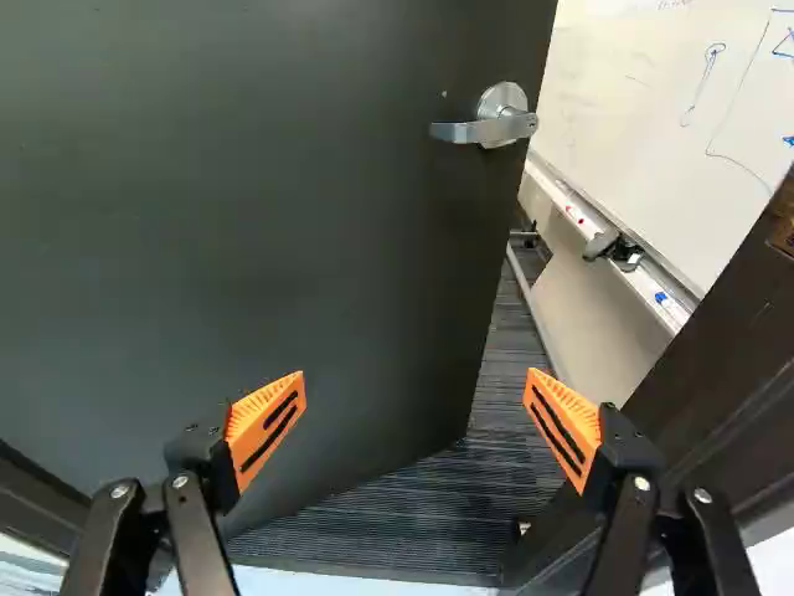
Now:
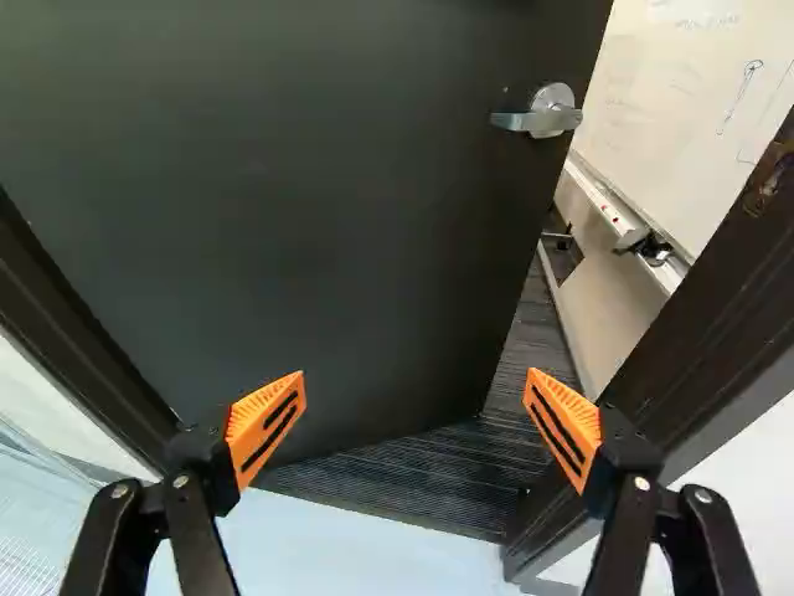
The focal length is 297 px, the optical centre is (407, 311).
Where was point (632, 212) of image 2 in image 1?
[597, 213]
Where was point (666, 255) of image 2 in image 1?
[638, 258]
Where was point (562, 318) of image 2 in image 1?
[537, 321]
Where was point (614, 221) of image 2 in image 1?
[580, 223]
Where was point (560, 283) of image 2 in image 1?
[531, 284]
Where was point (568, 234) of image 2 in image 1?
[534, 231]
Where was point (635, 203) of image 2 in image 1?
[599, 202]
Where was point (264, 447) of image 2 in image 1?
on the gripper
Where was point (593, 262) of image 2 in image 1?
[563, 263]
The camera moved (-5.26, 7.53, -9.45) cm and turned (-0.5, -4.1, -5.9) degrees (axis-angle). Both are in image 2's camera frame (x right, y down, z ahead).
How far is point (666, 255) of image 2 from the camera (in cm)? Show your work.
Same point in image 1: (638, 258)
Lens distortion: small
Without the rotation = (638, 258) rotated by (0.5, 4.1, 5.9) degrees = (679, 279)
Shift in y = 279 - 255 = 24 px
Pixels from centre = 279 - 311 = -32 px
Depth = (focal length · move down - pixels from centre · move ahead) / shift = (297 · 7.53 - (-32) · (-9.45)) / 24 = (2236.41 - 302.4) / 24 = 1934.01 / 24 = 80.6 cm
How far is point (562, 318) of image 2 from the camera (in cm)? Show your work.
Same point in image 1: (537, 321)
Lens distortion: small
Without the rotation = (537, 321) rotated by (0.5, 4.1, 5.9) degrees = (561, 334)
Shift in y = 334 - 318 = 16 px
Pixels from centre = 334 - 311 = 23 px
Depth = (focal length · move down - pixels from centre · move ahead) / shift = (297 · 7.53 - 23 · (-9.45)) / 16 = (2236.41 - (-217.35)) / 16 = 2453.76 / 16 = 153.4 cm
